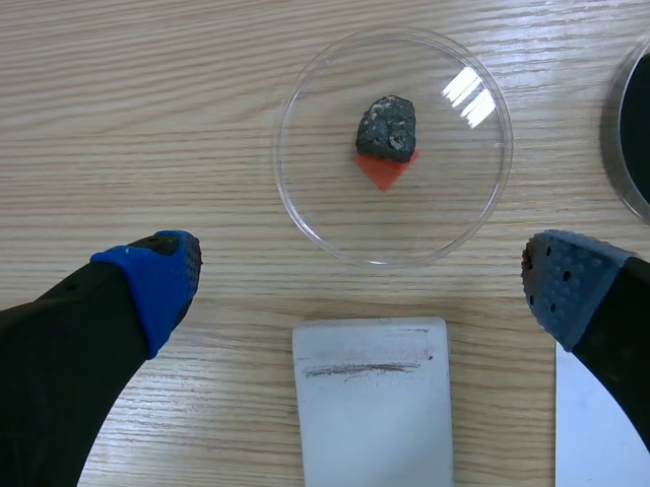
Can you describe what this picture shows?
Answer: A dark, rough lump sits by a small orange-red piece in a clear round dish, with a dark-streaked white slab below it and gripper fingers at both sides.
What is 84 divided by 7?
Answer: 84 divided by 7 is 12.
From where this photo was taken, how far away is the spot at pixel 183,54 (centimetres)? Leave out the unit.
Answer: 17.3
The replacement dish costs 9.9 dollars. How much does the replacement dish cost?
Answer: The replacement dish costs 9.9 dollars.
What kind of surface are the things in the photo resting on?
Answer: They are resting on a light surface with a wood-grain pattern.
What is the Euclidean distance between the tabletop at 153,101 and the spot at pixel 194,200 (centimetres)? Leave out the unit.
Answer: 4.8
